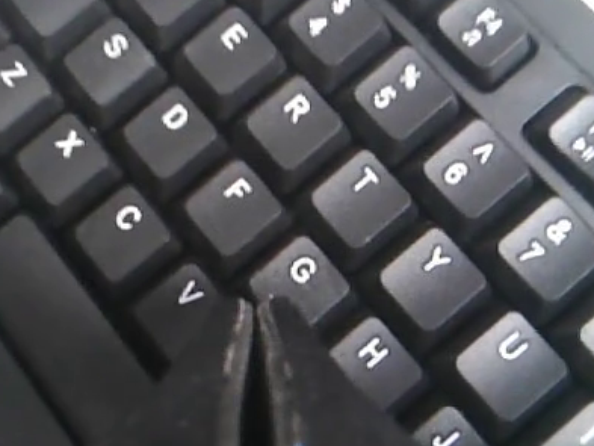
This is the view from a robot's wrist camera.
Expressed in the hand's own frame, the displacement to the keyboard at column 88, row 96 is 0.031 m to the left, 0.039 m up and 0.042 m forward.
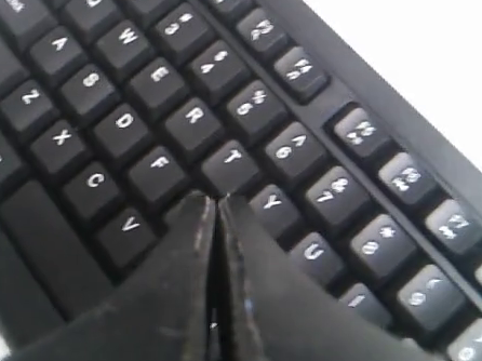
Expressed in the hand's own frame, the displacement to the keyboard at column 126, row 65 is 0.028 m to the left, 0.026 m up and 0.075 m forward.
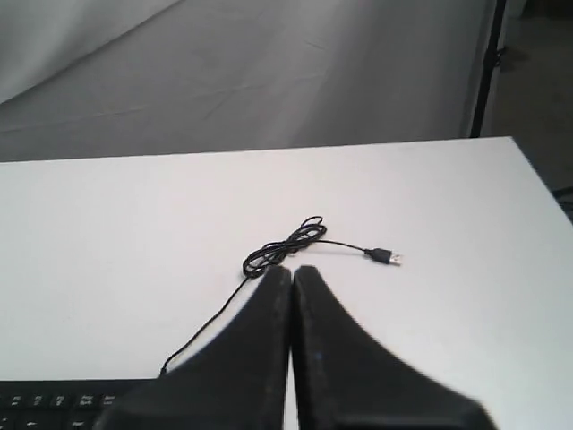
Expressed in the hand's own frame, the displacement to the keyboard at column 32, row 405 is 0.207 m to the left, 0.213 m down and 0.184 m forward.
